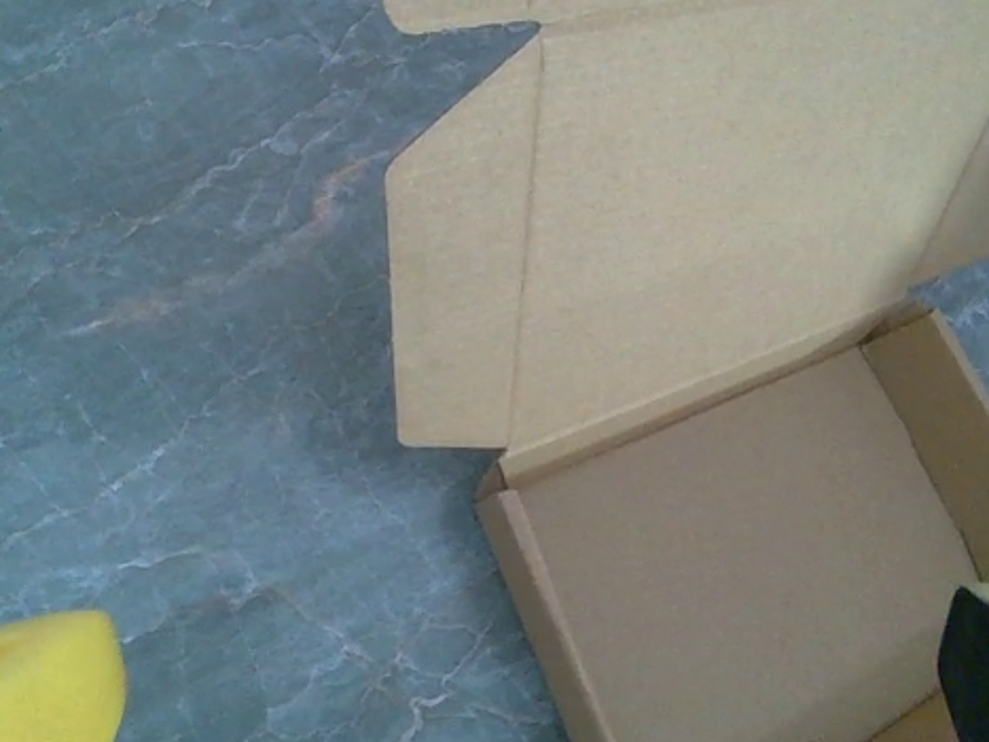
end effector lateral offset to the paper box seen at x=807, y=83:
7.7 cm right
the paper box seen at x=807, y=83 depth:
22.9 cm
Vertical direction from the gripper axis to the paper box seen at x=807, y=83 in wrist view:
up
